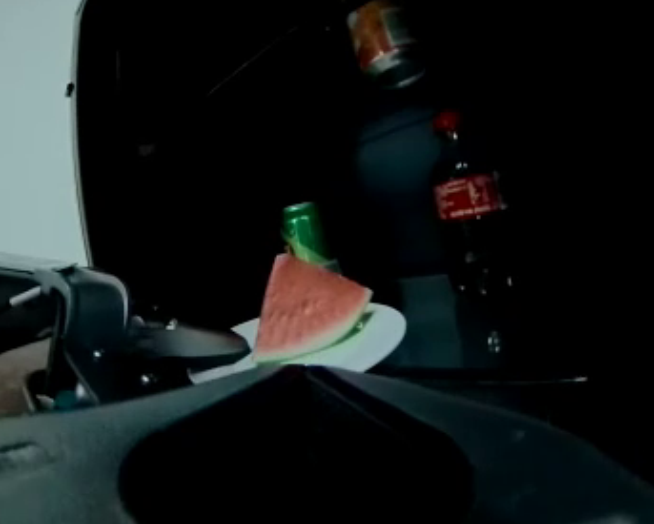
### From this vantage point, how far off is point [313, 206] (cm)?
30.2

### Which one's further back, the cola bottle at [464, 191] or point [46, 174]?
point [46, 174]

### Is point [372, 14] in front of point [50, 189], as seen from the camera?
yes

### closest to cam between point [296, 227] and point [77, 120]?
point [77, 120]

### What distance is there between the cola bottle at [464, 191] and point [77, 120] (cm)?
32.8

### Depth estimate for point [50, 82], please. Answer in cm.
48.5

